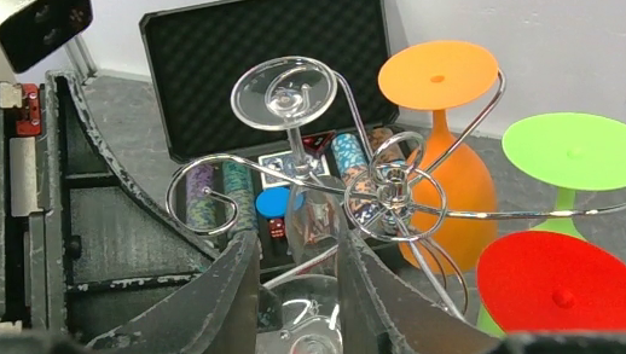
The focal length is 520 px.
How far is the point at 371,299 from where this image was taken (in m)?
0.095

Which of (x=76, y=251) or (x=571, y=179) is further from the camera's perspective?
(x=571, y=179)

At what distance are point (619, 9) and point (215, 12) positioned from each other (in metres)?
0.508

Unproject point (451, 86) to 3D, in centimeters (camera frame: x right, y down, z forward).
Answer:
(8.7, -5.7, 33.1)

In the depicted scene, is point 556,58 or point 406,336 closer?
point 406,336

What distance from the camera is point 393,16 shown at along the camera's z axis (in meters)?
0.762

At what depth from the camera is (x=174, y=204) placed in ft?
2.455

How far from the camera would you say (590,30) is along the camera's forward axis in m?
0.669

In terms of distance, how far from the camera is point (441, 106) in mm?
320

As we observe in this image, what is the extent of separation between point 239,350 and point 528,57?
0.722 m

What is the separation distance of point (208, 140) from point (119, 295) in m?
0.574

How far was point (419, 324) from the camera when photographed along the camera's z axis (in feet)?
0.269

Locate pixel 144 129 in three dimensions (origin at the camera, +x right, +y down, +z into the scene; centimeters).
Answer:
(-29.1, -8.1, 89.3)

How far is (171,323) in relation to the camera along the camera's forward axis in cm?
8.2

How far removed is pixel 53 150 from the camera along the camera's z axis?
0.575 feet

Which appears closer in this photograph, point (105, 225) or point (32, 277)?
point (32, 277)

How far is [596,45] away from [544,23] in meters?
0.071
